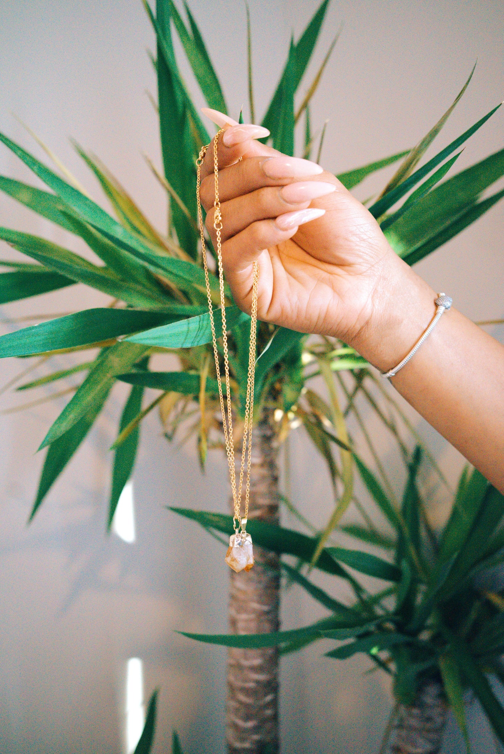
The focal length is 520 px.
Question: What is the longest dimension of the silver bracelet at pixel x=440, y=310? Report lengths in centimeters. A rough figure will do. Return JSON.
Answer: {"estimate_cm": 6}

